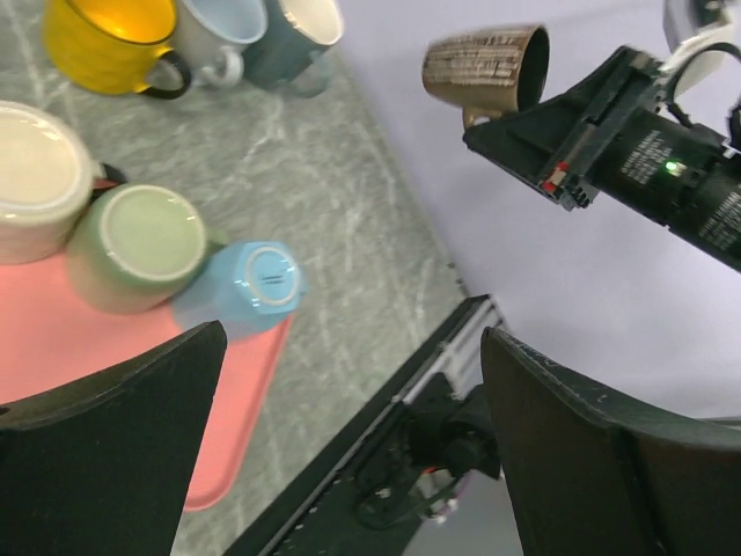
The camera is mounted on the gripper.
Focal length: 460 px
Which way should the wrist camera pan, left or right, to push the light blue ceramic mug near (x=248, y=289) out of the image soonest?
right
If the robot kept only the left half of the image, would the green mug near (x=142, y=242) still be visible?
yes
